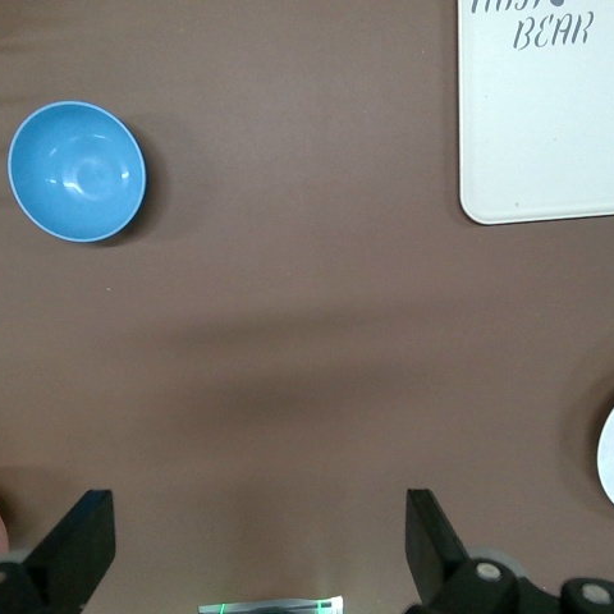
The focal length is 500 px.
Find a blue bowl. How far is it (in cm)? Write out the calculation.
Pixel: (77, 173)
Edges: (76, 101), (76, 241)
Apparent size = 241 - 101 = 140 px
Actual size ~ 13.5 cm
Distance = focal length * actual size / apparent size = 500 * 13.5 / 140 = 48.2 cm
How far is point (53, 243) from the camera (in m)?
0.55
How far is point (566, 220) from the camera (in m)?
0.56
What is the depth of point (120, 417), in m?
0.60
